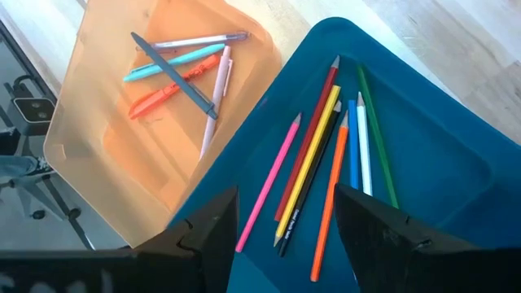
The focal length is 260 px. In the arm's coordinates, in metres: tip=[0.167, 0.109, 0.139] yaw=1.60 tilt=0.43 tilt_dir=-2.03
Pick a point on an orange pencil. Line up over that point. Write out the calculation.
Orange pencil: pixel (343, 131)
Going straight down, the gripper lands at: (333, 143)
Error right in the picture ≈ 0.008 m
Error up in the picture ≈ 0.012 m
Picture right, in the arm's axes = (cos(yaw), sin(yaw)) = (cos(1.60), sin(1.60)) = (-0.029, 1.000)
Picture up, in the arm's axes = (-sin(yaw), cos(yaw)) = (-1.000, -0.029)
Move = error right × picture right + error up × picture up = 0.008 × (-0.029, 1.000) + 0.012 × (-1.000, -0.029) = (-0.012, 0.008) m
New position = tip + move = (0.167, 0.109) + (-0.012, 0.008) = (0.155, 0.117) m
Length of the move = √((-0.012)² + 0.008²) = 0.014 m
Lined up before moving (within 0.02 m)? 0.014 < 0.02, so yes
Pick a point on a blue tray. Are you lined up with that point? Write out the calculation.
Blue tray: pixel (454, 159)
Going straight down, the gripper lands at: (333, 143)
Error right in the picture ≈ 0.098 m
Error up in the picture ≈ -0.009 m
Picture right, in the arm's axes = (cos(yaw), sin(yaw)) = (cos(1.60), sin(1.60)) = (-0.029, 1.000)
Picture up, in the arm's axes = (-sin(yaw), cos(yaw)) = (-1.000, -0.029)
Move = error right × picture right + error up × picture up = 0.098 × (-0.029, 1.000) + (-0.009) × (-1.000, -0.029) = (0.006, 0.098) m
New position = tip + move = (0.167, 0.109) + (0.006, 0.098) = (0.173, 0.207) m
Length of the move = √(0.006² + 0.098²) = 0.098 m
Lined up (within 0.02 m)? 0.098 ≥ 0.02, so no
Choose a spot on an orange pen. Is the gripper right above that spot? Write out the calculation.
Orange pen: pixel (151, 101)
Going straight down, the gripper lands at: (333, 143)
Error right in the picture ≈ -0.215 m
Error up in the picture ≈ 0.040 m
Picture right, in the arm's axes = (cos(yaw), sin(yaw)) = (cos(1.60), sin(1.60)) = (-0.029, 1.000)
Picture up, in the arm's axes = (-sin(yaw), cos(yaw)) = (-1.000, -0.029)
Move = error right × picture right + error up × picture up = -0.215 × (-0.029, 1.000) + 0.040 × (-1.000, -0.029) = (-0.034, -0.216) m
New position = tip + move = (0.167, 0.109) + (-0.034, -0.216) = (0.133, -0.107) m
Length of the move = √((-0.034)² + (-0.216)²) = 0.219 m
Lined up (within 0.02 m)? 0.219 ≥ 0.02, so no
